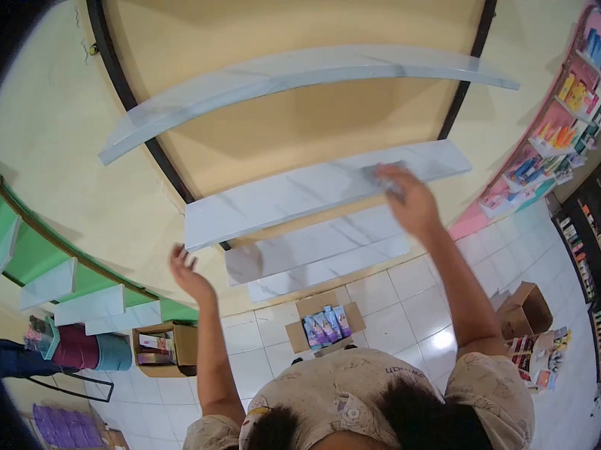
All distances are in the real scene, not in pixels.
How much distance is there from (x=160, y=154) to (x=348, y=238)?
48.7cm

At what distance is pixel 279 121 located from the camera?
36.1 cm

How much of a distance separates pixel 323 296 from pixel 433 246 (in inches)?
36.47

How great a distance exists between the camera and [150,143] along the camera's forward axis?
0.976ft

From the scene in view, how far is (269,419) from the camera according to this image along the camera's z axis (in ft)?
0.628

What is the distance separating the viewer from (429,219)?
32.3cm

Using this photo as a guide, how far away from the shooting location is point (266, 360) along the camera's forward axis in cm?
119.0

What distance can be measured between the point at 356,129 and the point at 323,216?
0.275 meters

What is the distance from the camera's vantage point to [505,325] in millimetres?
895

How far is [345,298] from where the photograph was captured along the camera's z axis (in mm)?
1196

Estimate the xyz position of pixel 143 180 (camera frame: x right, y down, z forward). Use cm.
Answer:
(-29.3, -8.4, 34.9)

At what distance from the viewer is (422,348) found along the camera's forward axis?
111.1 centimetres

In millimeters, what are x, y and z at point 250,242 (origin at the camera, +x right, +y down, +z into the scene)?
(-137, 46, 625)

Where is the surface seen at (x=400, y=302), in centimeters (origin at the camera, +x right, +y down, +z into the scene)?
(62.5, 48.9, 130.0)

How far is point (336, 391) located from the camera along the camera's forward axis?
8.84 inches
